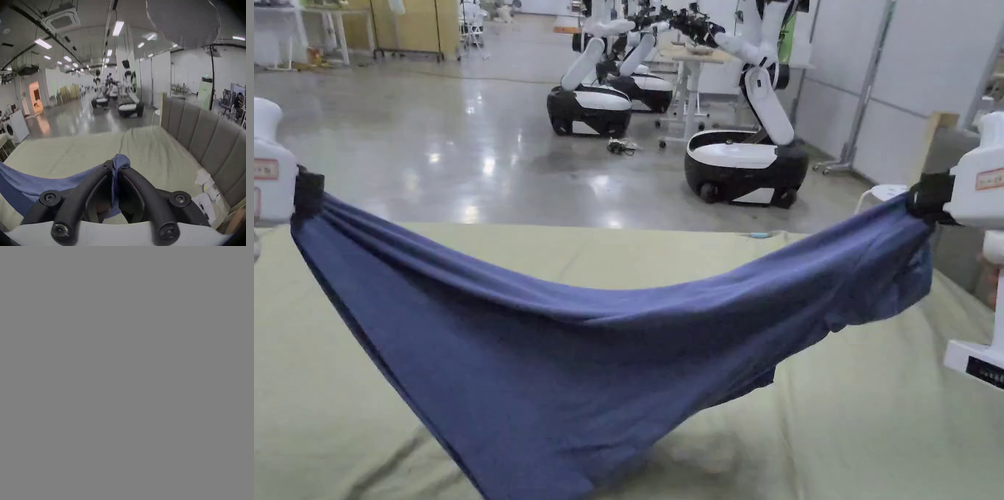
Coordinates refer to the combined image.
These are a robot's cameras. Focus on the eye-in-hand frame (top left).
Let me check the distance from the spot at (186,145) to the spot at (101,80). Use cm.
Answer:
355 centimeters
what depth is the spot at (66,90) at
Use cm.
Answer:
637 centimeters
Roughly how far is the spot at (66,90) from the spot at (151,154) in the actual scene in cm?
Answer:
812 centimeters
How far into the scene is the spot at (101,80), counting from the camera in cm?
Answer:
330 centimeters
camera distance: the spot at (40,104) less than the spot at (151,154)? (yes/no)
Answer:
no
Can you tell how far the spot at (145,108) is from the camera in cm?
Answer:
322 centimeters
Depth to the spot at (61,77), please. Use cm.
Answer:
601 centimeters
